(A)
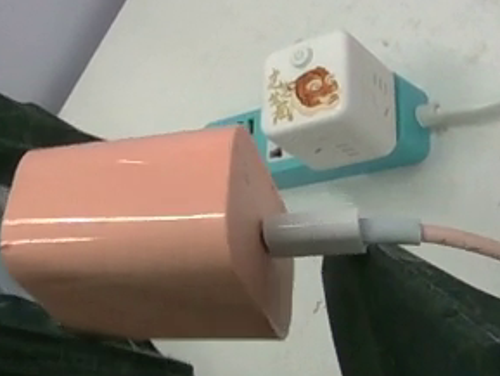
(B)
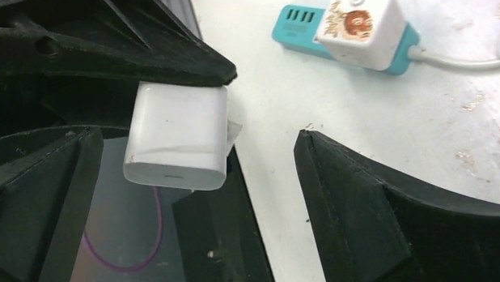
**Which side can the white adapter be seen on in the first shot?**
right

